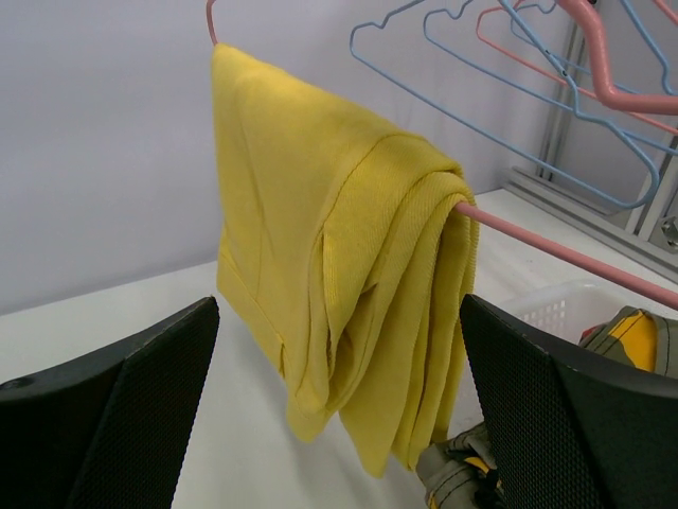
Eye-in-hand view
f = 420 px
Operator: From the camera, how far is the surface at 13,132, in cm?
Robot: I'd say 53.1 centimeters.
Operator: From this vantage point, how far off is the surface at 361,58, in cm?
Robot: About 65.3 centimeters from the camera.
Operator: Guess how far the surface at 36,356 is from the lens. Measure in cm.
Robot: The depth is 56.4 centimeters.
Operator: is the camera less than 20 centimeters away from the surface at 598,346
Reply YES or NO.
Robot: NO
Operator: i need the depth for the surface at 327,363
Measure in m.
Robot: It's about 0.237 meters away.
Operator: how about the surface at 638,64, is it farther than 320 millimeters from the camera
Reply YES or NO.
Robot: YES
